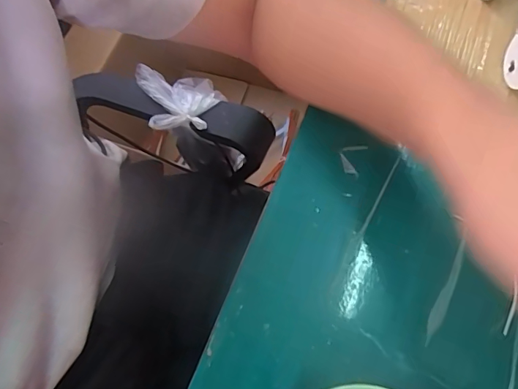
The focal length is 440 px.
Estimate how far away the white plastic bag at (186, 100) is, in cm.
52.2
